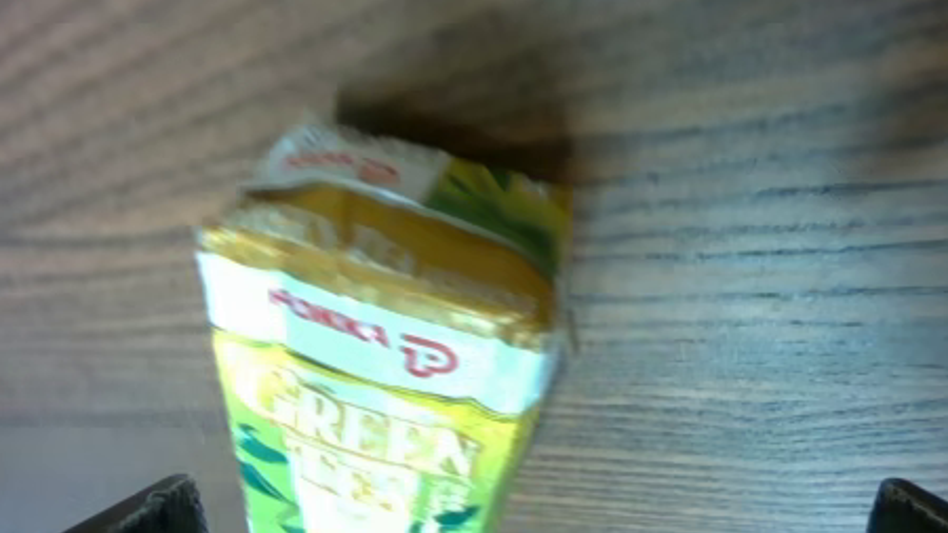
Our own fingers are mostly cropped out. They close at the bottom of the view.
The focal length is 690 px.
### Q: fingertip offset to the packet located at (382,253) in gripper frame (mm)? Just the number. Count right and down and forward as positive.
-22, -31, 19

